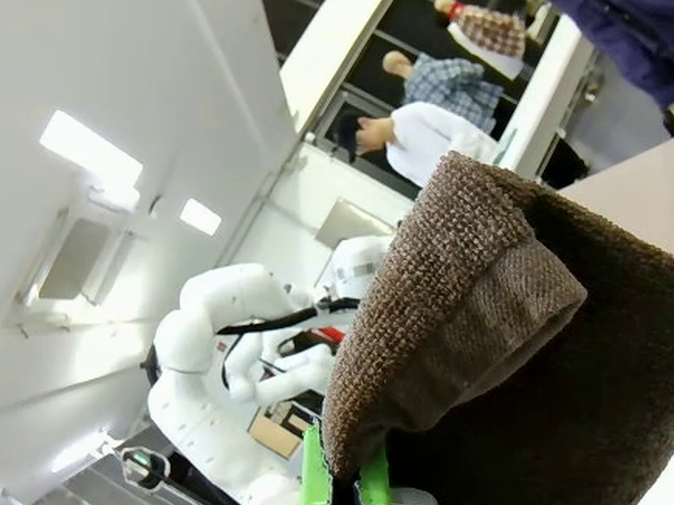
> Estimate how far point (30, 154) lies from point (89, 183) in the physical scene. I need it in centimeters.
59.1 centimeters
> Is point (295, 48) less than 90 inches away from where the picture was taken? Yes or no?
no
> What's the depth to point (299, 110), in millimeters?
5414 millimeters
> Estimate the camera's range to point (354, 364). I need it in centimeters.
11.4 centimeters
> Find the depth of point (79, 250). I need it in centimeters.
302.9 centimeters
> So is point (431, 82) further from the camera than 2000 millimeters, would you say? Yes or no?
yes
